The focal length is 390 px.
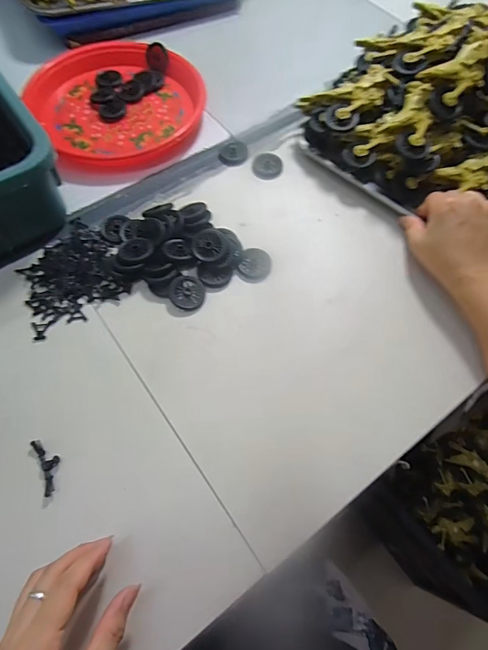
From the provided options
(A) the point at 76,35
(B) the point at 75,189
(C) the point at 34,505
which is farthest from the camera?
(A) the point at 76,35

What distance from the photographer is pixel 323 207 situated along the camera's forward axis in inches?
18.75

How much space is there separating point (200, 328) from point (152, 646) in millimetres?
261

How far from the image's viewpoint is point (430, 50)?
45.3 cm

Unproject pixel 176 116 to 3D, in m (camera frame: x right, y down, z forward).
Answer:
(-0.096, -0.296, 0.549)

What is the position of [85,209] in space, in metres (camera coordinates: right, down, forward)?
(-0.191, -0.139, 0.469)

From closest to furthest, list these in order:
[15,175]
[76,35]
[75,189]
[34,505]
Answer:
[34,505] → [15,175] → [75,189] → [76,35]

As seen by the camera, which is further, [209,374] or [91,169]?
[91,169]

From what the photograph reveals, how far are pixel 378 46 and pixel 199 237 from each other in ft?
1.140

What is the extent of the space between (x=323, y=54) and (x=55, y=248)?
67.2cm

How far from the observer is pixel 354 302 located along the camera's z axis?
41.9 centimetres

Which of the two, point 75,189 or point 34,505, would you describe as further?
point 75,189

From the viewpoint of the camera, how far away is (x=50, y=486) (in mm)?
326

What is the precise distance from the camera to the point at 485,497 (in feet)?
2.571

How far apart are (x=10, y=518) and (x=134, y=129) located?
476 mm

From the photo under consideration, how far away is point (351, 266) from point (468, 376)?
16.4 cm

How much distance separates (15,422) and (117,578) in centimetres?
15.9

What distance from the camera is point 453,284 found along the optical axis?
0.383m

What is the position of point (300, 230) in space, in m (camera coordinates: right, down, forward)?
(0.067, -0.112, 0.459)

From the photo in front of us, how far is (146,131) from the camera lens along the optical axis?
53.0 centimetres

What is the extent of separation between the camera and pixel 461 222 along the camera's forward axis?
1.218 feet

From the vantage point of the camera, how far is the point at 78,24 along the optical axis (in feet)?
1.998

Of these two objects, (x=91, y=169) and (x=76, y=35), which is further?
(x=76, y=35)
